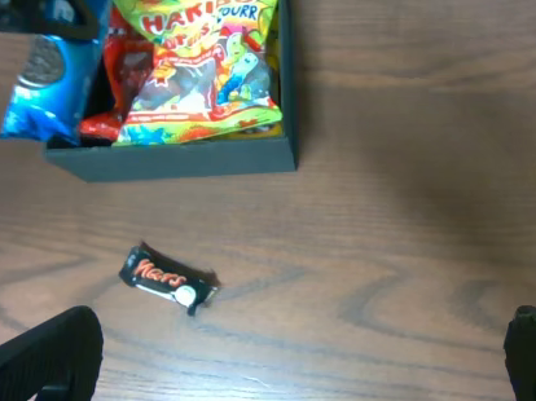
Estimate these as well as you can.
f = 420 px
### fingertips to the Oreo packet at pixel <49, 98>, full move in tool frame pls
17.0 cm to the left, then 0.8 cm up, then 20.7 cm forward

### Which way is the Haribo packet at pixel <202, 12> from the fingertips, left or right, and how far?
8.4 cm to the left

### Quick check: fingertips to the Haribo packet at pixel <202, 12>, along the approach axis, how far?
Roughly 30.8 cm

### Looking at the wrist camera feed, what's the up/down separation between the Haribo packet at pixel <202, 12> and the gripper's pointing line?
5.9 cm up

